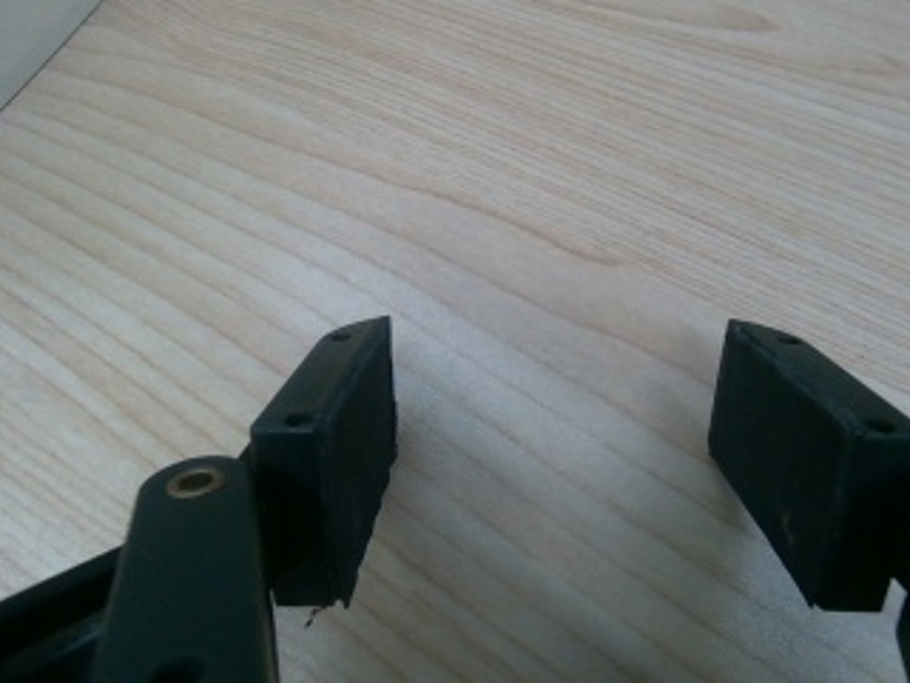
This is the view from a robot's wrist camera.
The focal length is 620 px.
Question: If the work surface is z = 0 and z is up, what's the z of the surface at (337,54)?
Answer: 0.0 centimetres.

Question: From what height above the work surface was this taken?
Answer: 10.3 centimetres.

